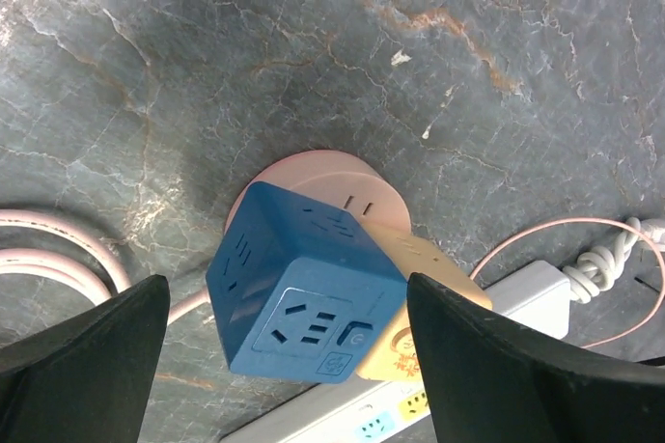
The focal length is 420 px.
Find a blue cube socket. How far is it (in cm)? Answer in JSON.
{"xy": [306, 282], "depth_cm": 14.6}
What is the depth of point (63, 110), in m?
0.17
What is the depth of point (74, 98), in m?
0.17
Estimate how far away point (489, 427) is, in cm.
9.0
